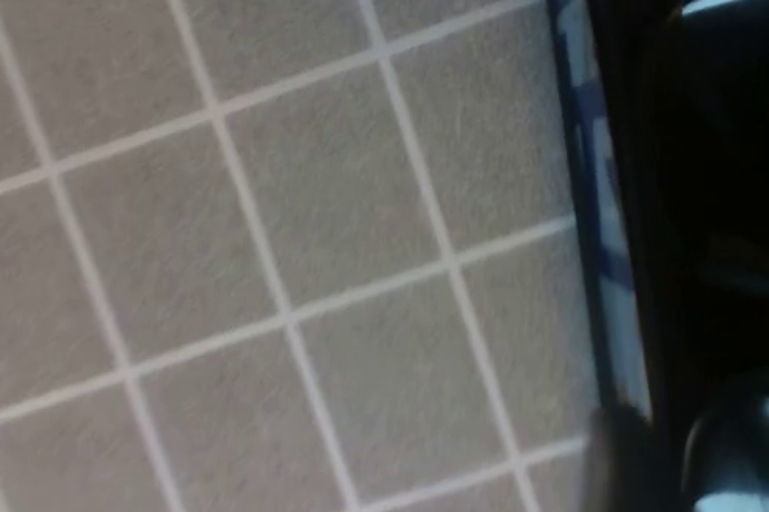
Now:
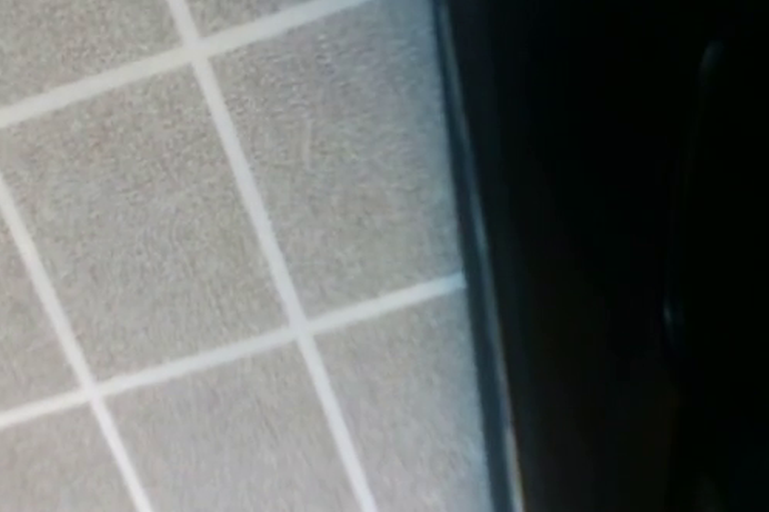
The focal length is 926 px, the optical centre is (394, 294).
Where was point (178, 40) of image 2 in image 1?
[369, 44]
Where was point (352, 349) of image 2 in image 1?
[490, 277]
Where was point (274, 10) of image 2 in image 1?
[438, 21]
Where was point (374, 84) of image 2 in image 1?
[509, 73]
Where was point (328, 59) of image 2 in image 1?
[476, 56]
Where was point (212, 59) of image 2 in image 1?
[392, 57]
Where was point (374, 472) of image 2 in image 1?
[506, 381]
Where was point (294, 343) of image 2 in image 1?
[445, 272]
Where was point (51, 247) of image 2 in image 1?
[265, 201]
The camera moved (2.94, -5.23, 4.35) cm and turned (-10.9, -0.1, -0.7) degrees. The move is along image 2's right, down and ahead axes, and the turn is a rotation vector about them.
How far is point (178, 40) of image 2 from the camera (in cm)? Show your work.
Match in image 1: (369, 44)
Lens distortion: small
Corrected for the turn = (369, 44) rotated by (10.9, 0.1, 0.7) degrees = (373, -158)
Disparity in y = -158 - 40 = -198 px
Pixels from centre = -158 - 294 = -452 px
Depth = (focal length · move down - pixels from centre · move ahead) / disparity = (926 · (-5.23) - (-452) · 4.35) / (-198) = (-4842.98 - (-1966.2)) / (-198) = -2876.78 / (-198) = 14.5 cm
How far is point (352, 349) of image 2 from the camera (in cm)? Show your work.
Match in image 1: (490, 277)
Lens distortion: small
Corrected for the turn = (490, 277) rotated by (10.9, 0.1, 0.7) degrees = (495, 99)
Disparity in y = 99 - 349 = -250 px
Pixels from centre = 99 - 294 = -195 px
Depth = (focal length · move down - pixels from centre · move ahead) / disparity = (926 · (-5.23) - (-195) · 4.35) / (-250) = (-4842.98 - (-848.25)) / (-250) = -3994.73 / (-250) = 16.0 cm
